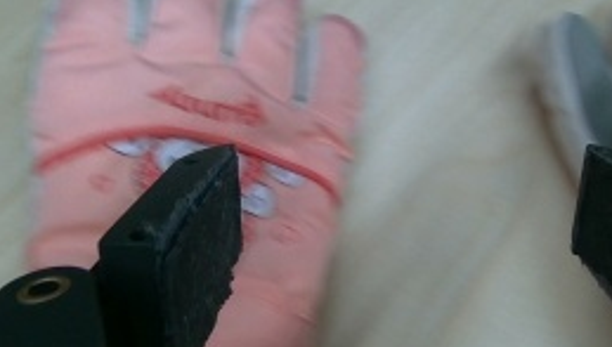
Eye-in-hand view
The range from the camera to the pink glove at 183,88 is 16 centimetres.
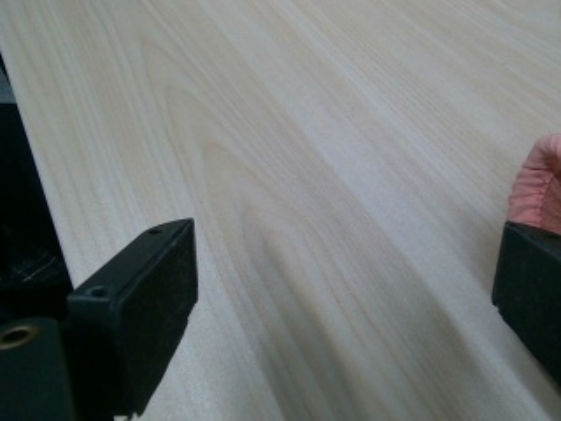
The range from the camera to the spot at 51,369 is 6 centimetres.
